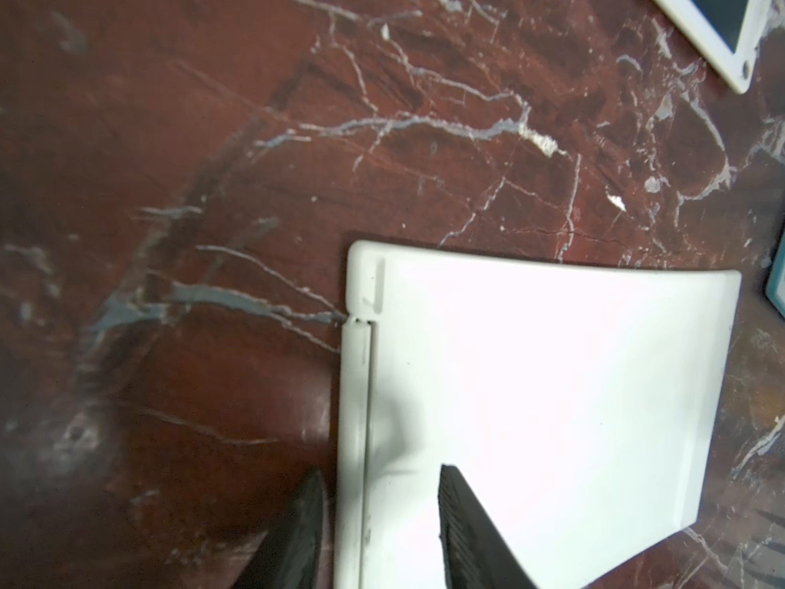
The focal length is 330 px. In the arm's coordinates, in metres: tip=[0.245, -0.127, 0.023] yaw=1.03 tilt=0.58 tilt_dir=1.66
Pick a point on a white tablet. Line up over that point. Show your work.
White tablet: at (722, 25)
Where the gripper would land: (368, 464)
Offset right in the image ≈ 0.177 m
Offset up in the image ≈ 0.155 m
Image right, in the arm's axes = (cos(yaw), sin(yaw)) = (cos(1.03), sin(1.03)) = (0.515, 0.857)
Image up, in the arm's axes = (-sin(yaw), cos(yaw)) = (-0.857, 0.515)
Move = offset right × image right + offset up × image up = 0.177 × (0.515, 0.857) + 0.155 × (-0.857, 0.515) = (-0.042, 0.232) m
Target = tip + move = (0.245, -0.127) + (-0.042, 0.232) = (0.203, 0.105) m
Length of the move = √((-0.042)² + 0.232²) = 0.236 m
Already lined up (within 0.02 m)? 0.236 ≥ 0.02, so no
